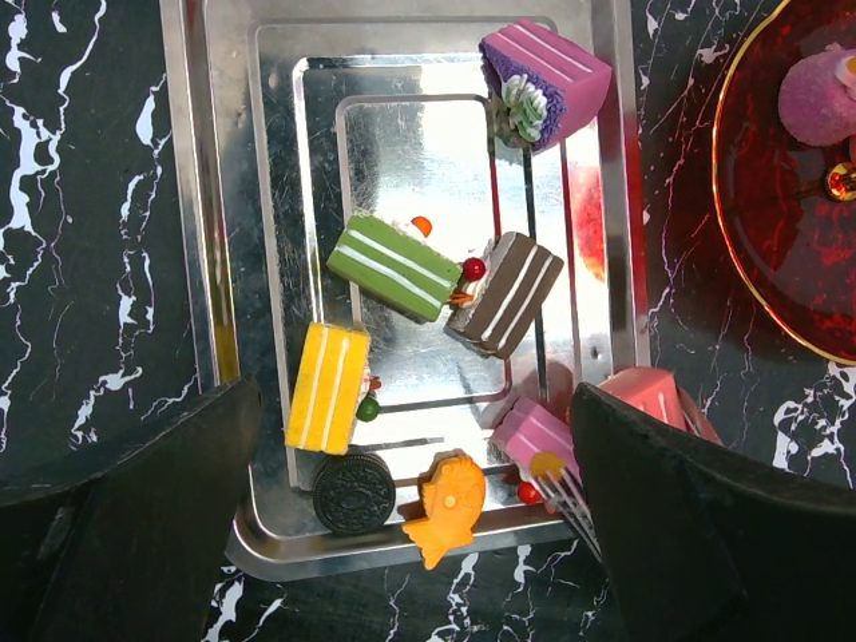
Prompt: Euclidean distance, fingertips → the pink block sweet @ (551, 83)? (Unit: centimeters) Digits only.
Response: 18.5

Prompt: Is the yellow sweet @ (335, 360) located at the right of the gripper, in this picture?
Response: no

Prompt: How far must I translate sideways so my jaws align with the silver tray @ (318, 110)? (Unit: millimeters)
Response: left: 54

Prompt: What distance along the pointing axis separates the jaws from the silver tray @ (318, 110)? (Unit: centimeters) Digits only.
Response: 19.3

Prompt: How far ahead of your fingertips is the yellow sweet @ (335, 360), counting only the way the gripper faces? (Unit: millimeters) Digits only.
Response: 73

